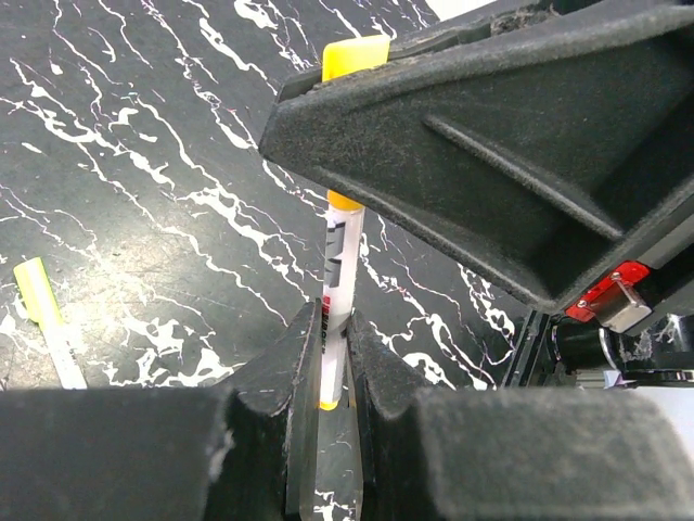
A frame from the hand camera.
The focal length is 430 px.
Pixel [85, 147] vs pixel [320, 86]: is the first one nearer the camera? No.
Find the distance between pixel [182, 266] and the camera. 0.287 meters.
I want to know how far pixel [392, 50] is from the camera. 0.097 meters.
